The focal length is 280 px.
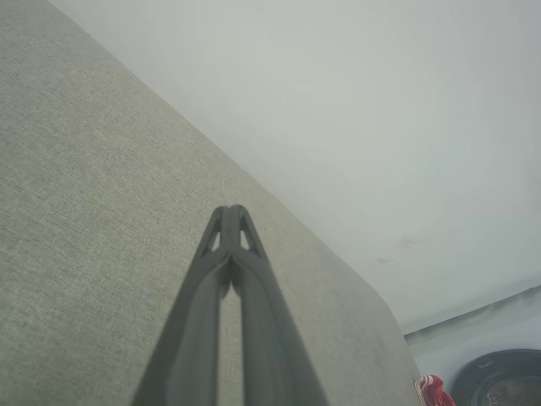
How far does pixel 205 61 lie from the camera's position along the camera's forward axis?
0.525m

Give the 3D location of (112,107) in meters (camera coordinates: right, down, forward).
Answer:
(-0.163, -0.100, 0.267)

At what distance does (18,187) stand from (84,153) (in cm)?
6.1

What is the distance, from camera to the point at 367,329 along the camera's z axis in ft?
1.453

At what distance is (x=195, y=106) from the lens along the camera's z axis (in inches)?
22.74

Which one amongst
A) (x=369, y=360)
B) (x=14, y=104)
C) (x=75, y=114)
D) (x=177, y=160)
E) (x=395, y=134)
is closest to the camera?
(x=14, y=104)

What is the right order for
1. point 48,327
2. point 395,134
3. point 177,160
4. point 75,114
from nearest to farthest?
point 48,327
point 75,114
point 177,160
point 395,134

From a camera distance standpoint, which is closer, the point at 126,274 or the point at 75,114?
the point at 126,274

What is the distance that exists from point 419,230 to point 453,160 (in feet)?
0.750

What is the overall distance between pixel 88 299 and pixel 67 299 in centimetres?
1.1

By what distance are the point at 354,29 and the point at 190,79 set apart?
1.080 ft

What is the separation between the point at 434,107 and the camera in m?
0.616

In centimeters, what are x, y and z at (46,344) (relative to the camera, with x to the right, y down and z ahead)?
(-11.6, 7.4, 13.1)

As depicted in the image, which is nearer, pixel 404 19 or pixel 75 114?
pixel 75 114

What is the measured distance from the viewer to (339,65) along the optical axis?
550 millimetres

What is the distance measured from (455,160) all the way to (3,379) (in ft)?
2.766

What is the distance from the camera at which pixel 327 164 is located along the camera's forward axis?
684 millimetres

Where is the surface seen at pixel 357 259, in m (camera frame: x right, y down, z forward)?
(0.271, 0.176, 0.900)

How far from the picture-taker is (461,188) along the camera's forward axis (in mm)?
753

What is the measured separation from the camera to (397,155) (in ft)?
2.238

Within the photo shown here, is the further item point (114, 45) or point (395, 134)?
point (395, 134)

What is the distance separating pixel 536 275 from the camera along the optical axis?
3.236 feet

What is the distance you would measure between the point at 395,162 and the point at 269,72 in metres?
0.376
